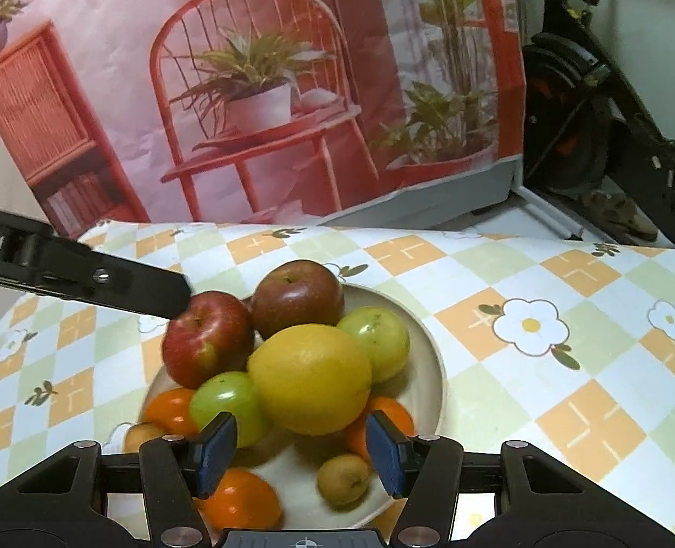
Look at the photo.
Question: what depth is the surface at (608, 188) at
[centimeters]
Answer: About 99.2 cm

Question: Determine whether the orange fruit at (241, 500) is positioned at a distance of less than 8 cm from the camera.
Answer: No

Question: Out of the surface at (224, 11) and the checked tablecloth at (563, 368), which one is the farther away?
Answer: The surface at (224, 11)

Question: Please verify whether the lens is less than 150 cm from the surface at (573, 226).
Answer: Yes

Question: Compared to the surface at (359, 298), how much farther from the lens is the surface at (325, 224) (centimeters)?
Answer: About 72.8 cm

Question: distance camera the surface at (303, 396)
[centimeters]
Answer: About 18.0 cm

